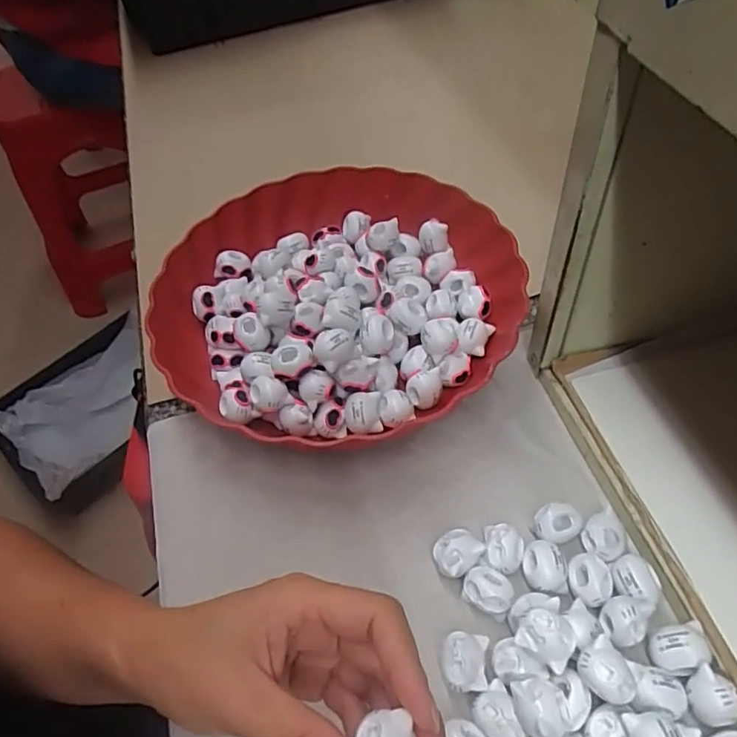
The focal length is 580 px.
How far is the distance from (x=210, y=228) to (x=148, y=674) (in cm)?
30.6

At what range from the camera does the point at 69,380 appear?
4.075ft

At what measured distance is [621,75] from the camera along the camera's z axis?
22.1 centimetres

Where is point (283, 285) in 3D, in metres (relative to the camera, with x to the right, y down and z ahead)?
(-0.056, -0.054, 0.378)

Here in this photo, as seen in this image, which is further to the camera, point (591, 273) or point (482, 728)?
point (591, 273)

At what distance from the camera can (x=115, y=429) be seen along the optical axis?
1207mm

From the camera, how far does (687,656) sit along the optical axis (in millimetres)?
264

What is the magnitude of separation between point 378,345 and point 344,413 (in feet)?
0.157

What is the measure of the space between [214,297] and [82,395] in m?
0.960

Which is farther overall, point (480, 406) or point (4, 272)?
point (4, 272)

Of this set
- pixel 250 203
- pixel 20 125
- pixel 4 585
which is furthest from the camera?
pixel 20 125

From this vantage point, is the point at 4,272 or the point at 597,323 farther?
the point at 4,272

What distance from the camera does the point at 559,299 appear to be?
32.3cm

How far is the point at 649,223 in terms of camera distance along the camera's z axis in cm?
28.8

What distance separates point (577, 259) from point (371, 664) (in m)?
0.214

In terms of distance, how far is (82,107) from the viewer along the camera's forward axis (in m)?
1.169

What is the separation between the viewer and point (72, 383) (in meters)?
1.239

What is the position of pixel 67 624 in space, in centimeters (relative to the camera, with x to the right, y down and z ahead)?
(-13.6, 11.5, 26.0)

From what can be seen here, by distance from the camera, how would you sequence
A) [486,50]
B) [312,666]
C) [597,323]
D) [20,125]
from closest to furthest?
1. [312,666]
2. [597,323]
3. [486,50]
4. [20,125]

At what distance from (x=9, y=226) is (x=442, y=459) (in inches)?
52.38

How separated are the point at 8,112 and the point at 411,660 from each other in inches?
56.89

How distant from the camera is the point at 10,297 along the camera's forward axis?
132.0cm

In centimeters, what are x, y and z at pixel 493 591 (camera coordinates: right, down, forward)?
(6.2, 11.1, 28.7)
